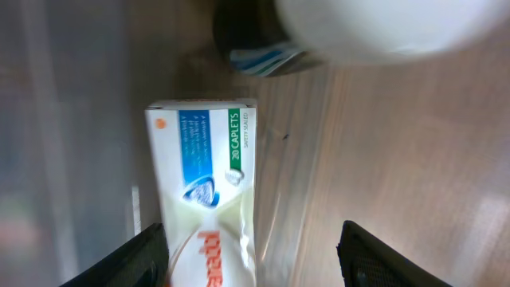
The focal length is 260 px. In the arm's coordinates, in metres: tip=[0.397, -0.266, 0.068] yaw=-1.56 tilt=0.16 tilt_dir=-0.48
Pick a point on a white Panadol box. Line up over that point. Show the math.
White Panadol box: at (202, 131)
Where the gripper would land: (248, 186)
Error right in the picture ≈ -0.021 m
Error up in the picture ≈ 0.029 m
Picture right, in the arm's axes = (cos(yaw), sin(yaw)) = (cos(-1.56), sin(-1.56)) = (0.011, -1.000)
Picture up, in the arm's axes = (-sin(yaw), cos(yaw)) = (1.000, 0.011)
Move = error right × picture right + error up × picture up = -0.021 × (0.011, -1.000) + 0.029 × (1.000, 0.011) = (0.029, 0.021) m
Goal = tip + move = (0.397, -0.266) + (0.029, 0.021) = (0.426, -0.245) m
Distance to move = √(0.029² + 0.021²) = 0.036 m
Lined up already (within 0.02 m)? 0.036 ≥ 0.02, so no
